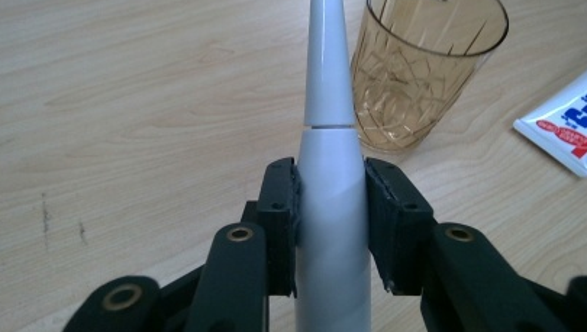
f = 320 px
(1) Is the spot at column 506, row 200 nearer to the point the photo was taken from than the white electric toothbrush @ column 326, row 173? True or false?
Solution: False.
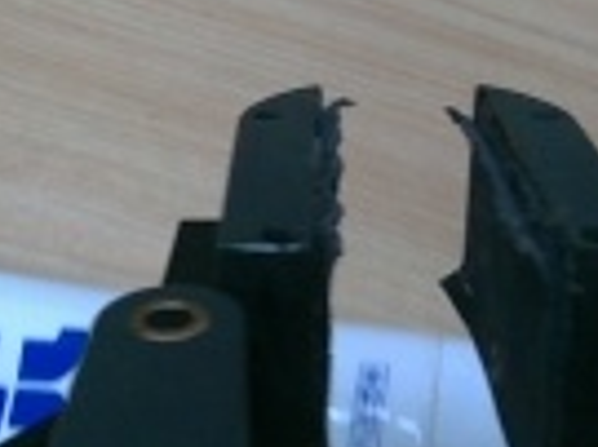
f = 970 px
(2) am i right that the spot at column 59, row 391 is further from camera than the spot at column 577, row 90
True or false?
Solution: False.
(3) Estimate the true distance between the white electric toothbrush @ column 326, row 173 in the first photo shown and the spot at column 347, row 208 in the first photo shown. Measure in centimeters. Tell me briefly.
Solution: About 1.2 cm.
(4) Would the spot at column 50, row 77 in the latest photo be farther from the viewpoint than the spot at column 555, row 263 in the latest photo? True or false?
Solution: True.
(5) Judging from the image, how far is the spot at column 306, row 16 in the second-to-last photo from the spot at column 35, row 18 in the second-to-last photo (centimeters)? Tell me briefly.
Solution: About 25.5 cm apart.
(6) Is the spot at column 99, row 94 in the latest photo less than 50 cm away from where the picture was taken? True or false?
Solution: True.
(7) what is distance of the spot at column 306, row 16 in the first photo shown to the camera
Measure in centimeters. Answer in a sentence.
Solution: I'd say 31.2 cm.
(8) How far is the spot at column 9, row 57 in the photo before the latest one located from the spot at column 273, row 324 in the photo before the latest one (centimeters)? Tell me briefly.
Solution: About 31.0 cm, straight-line.
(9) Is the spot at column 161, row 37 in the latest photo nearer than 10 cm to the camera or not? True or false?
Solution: False.
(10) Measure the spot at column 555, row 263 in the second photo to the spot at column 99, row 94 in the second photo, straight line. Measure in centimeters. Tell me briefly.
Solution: Close to 16.3 cm.
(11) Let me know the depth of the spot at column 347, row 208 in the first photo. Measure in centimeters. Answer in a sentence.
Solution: The camera is 9.2 cm from the spot at column 347, row 208 in the first photo.
